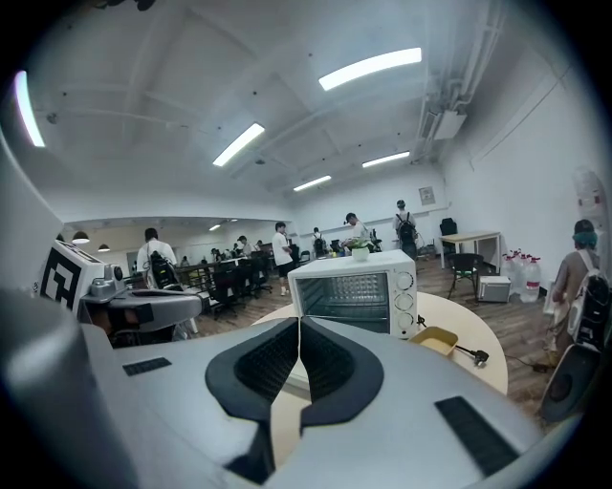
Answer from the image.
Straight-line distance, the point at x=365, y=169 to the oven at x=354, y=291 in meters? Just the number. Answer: 4.65
